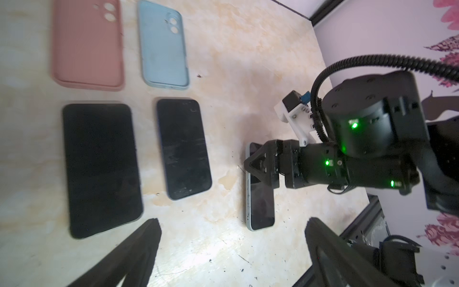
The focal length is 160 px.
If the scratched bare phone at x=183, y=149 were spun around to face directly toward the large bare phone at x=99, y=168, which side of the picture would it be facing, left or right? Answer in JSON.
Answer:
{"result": "left"}
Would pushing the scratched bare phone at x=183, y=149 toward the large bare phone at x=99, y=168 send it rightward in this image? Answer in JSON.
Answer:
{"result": "no"}
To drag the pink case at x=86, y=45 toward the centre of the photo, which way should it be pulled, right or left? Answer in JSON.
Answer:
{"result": "right"}
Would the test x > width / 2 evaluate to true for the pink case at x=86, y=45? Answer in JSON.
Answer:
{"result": "no"}
